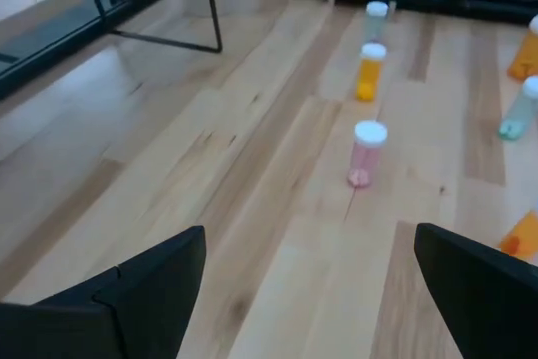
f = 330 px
The separation between the fingertips and the pink bottle at column 366, row 151 measures 176 mm.
